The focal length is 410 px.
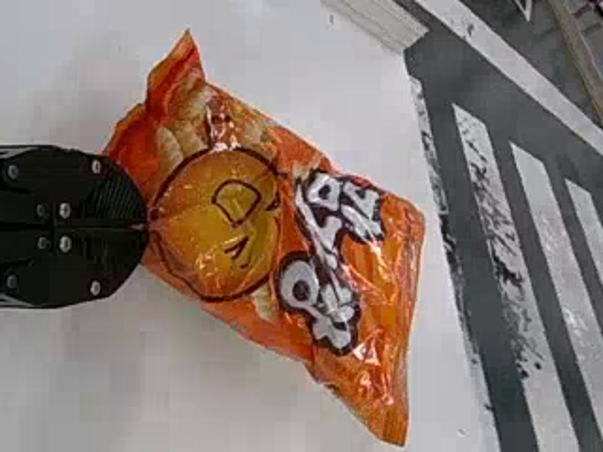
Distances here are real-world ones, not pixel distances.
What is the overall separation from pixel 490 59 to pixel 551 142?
945 mm

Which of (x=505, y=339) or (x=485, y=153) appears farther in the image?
(x=485, y=153)

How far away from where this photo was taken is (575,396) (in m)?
2.299

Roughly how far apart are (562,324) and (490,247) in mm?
746

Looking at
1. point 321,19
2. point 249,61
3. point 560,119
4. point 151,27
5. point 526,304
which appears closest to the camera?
point 151,27

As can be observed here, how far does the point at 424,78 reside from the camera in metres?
2.521

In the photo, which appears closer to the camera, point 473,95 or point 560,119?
point 473,95

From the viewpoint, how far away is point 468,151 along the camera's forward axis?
8.303ft

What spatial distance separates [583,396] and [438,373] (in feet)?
8.420

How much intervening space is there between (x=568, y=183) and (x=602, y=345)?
145.6 cm

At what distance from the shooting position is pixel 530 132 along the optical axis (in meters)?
3.475

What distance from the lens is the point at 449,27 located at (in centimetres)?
313.4

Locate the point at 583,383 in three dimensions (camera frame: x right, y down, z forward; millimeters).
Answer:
(1588, 892, 2415)

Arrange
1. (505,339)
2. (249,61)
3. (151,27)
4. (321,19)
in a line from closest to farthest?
(151,27) → (249,61) → (321,19) → (505,339)

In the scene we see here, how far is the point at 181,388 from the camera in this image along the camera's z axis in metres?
0.241

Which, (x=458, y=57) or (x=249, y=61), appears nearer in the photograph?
(x=249, y=61)

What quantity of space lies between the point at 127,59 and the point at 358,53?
305 mm

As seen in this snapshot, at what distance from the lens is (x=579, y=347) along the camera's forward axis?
255.8 centimetres

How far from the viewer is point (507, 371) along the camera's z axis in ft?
6.355

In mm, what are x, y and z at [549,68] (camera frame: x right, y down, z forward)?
(2800, -1790, 4803)

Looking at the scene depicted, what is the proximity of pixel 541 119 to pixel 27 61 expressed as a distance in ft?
14.362

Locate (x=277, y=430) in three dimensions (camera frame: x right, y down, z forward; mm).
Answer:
(-16, 134, 267)

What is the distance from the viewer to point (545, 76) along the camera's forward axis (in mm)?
4558
